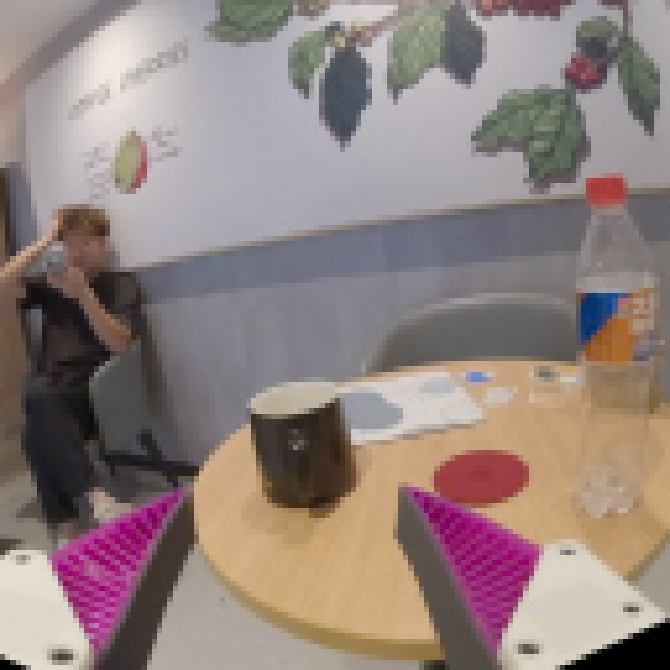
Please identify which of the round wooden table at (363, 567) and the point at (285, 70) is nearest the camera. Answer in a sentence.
From the camera's viewpoint, the closer of the round wooden table at (363, 567) and the point at (285, 70) is the round wooden table at (363, 567).
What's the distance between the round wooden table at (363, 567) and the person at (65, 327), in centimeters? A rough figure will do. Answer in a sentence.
The distance separating the round wooden table at (363, 567) and the person at (65, 327) is roughly 181 cm.
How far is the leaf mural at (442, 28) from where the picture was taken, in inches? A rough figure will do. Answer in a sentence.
Along the camera's viewing axis, the leaf mural at (442, 28) is 46 in out.
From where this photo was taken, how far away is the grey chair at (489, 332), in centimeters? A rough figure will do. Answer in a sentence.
The grey chair at (489, 332) sits 132 cm from the camera.
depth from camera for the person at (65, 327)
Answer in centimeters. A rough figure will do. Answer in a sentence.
Seen from the camera, the person at (65, 327) lies at a depth of 169 cm.
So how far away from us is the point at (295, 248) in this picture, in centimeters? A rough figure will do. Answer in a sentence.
The z-distance from the camera to the point at (295, 248) is 159 cm.
